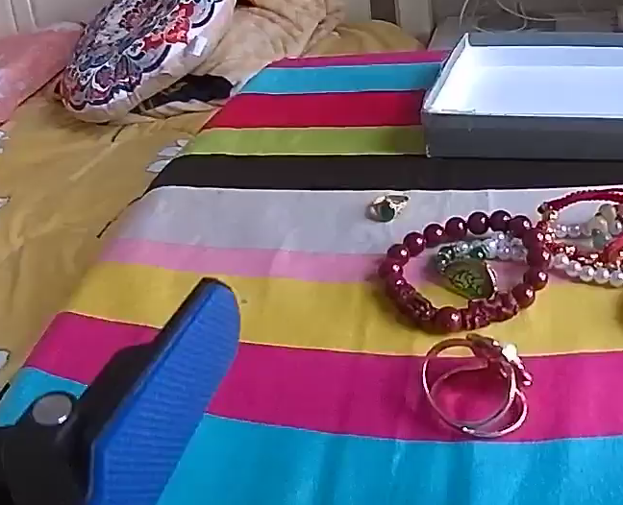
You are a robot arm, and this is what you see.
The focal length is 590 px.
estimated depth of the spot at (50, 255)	660 mm
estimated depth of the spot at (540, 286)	256 mm
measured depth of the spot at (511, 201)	325 mm
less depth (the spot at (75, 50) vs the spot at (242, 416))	the spot at (242, 416)
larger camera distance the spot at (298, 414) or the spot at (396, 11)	the spot at (396, 11)
